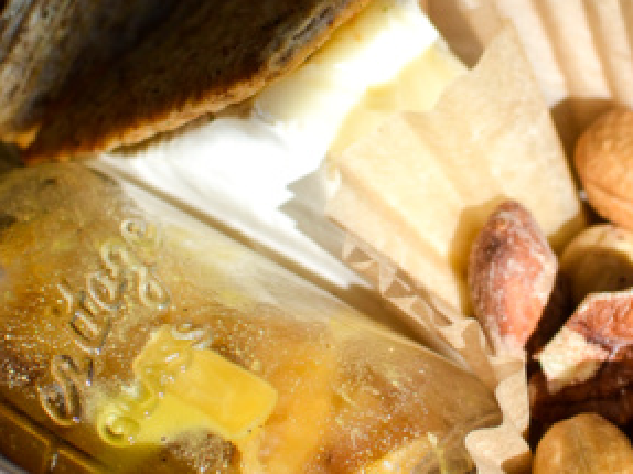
Relative to the camera, the soft cheese wedge near column 301, row 128 sits at a depth of 21 centimetres.
The distance between the lens and the flatbread cracker near column 248, row 20 is 21 centimetres.
The point at column 263, row 197 has a depth from the camera of 21 centimetres.
In this image, the depth of the point at column 435, row 435 is roughly 19 centimetres.
The z-distance from the camera to the point at column 417, row 464 is 19 centimetres.
